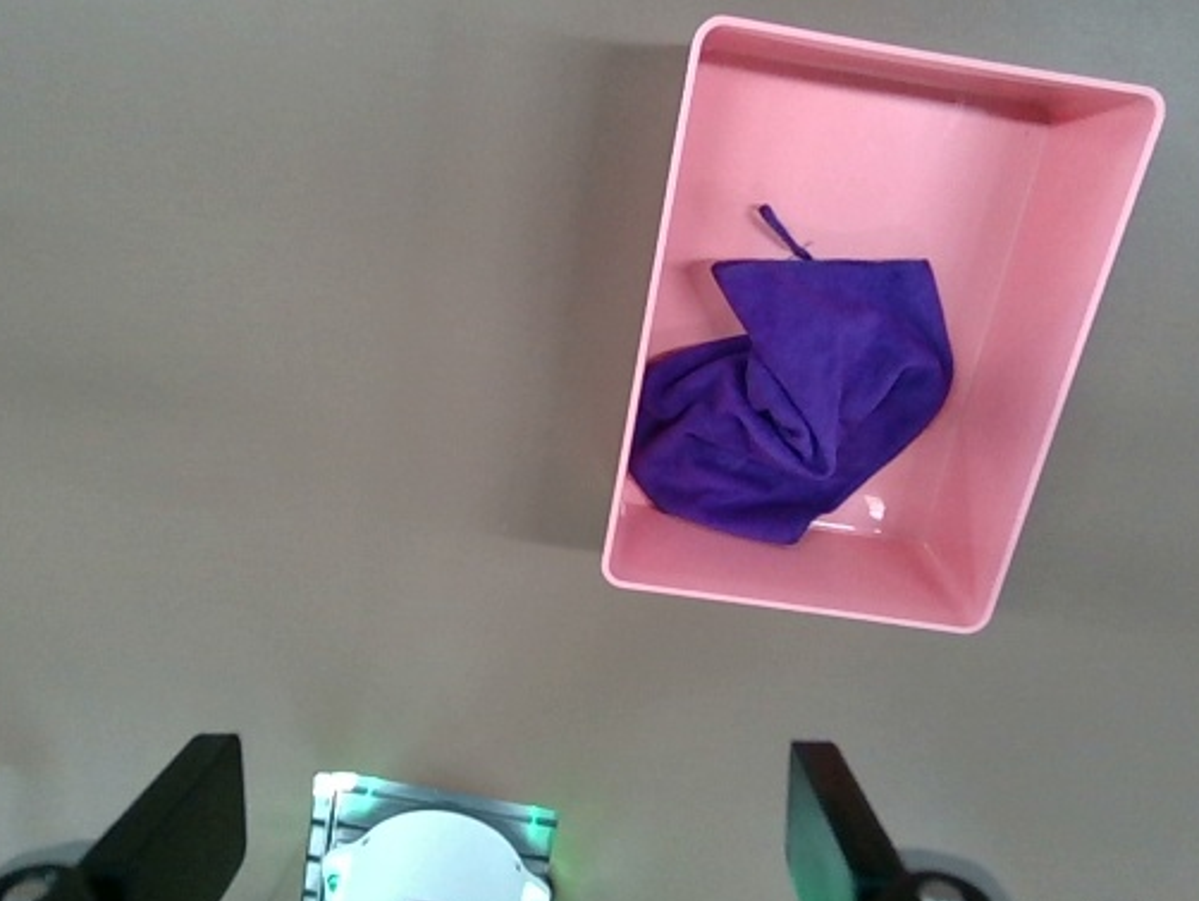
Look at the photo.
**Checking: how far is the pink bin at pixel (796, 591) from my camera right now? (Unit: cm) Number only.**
57.3

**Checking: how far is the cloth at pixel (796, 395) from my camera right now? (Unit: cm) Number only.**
55.2

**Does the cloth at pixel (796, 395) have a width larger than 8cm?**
Yes

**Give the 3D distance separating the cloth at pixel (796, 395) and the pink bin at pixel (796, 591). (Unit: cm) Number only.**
12.3

